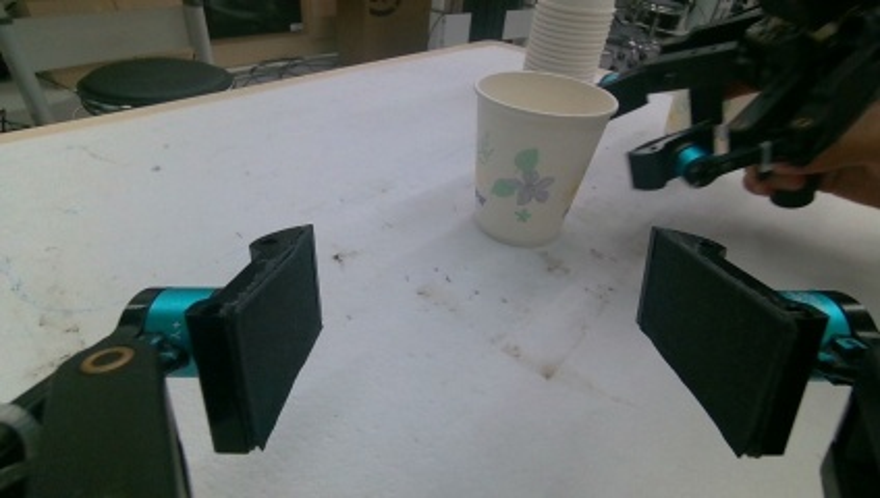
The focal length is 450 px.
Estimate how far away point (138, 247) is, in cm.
22.9
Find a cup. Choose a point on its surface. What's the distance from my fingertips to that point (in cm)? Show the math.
Where the fingertips would meet: pixel (478, 278), depth ≈ 11.4 cm
Cup: pixel (551, 115), depth ≈ 20.5 cm
Forward = object depth − fingertip depth = 20.5 − 11.4 = 9.1 cm
Right of the fingertips ≈ 4.1 cm
Down from the fingertips ≈ -6.8 cm
Straight-line distance = √(forward² + right² + down²) = √(9.1² + 4.1² + (-6.8)²) = 12.1 cm
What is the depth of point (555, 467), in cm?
15.6
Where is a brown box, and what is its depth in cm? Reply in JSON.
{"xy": [380, 25], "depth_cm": 243.5}
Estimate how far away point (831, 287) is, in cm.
25.7
